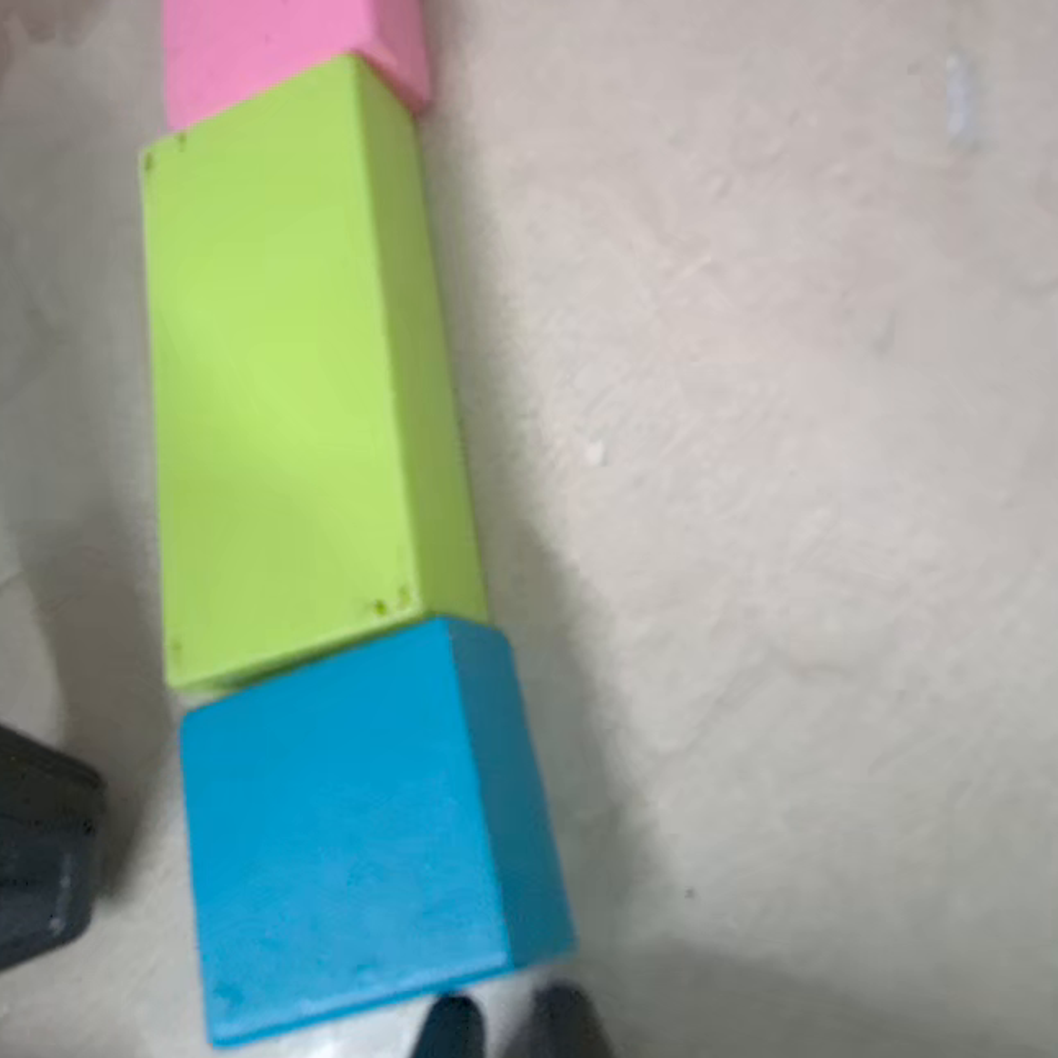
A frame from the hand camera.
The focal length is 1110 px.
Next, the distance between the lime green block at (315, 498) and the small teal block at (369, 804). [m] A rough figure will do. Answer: 0.03
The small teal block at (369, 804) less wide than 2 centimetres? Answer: no
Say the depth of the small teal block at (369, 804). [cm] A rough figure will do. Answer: 10
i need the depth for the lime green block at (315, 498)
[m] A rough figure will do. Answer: 0.11
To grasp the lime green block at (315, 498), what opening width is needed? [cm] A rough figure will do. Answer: 3
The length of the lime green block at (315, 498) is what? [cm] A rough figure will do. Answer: 6
